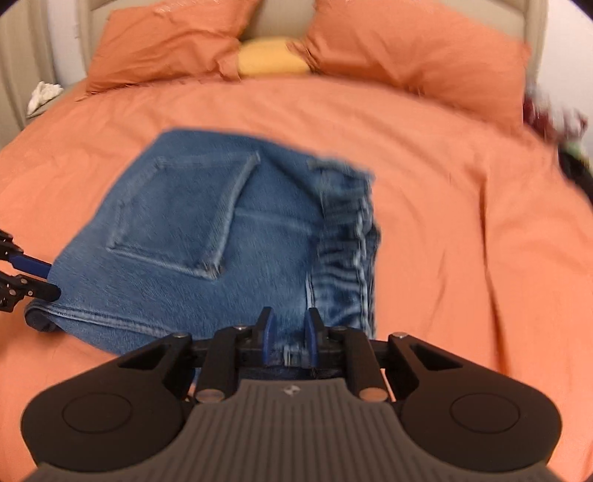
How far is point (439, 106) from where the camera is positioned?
0.514m

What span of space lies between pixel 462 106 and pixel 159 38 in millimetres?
814

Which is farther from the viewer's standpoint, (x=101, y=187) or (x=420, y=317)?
(x=101, y=187)

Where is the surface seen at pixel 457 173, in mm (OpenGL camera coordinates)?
(222, 110, -325)

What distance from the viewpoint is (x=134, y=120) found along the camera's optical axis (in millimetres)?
420

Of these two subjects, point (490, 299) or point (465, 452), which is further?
point (490, 299)

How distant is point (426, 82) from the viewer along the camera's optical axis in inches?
20.57

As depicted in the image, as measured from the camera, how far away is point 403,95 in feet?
1.731

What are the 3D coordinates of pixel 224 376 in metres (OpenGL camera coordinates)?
(-0.018, -0.031, -0.063)

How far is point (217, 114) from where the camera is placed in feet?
1.329

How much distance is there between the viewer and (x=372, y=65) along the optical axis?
1.722 ft

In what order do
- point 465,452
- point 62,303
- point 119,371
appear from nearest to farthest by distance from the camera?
point 465,452
point 119,371
point 62,303

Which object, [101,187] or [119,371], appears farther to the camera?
[101,187]

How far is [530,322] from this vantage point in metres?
0.191

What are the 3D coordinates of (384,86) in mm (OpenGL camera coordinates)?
(211, 402, -556)

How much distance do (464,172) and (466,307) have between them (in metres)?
0.222

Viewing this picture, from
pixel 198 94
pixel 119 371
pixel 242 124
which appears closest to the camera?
pixel 119 371

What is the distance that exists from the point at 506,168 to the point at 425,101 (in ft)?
0.906

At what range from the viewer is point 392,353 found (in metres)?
0.081

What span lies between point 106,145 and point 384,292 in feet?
1.565

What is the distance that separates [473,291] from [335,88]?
49.2 centimetres

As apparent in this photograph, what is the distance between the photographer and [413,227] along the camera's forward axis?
25.9cm

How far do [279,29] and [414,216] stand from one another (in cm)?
76.6
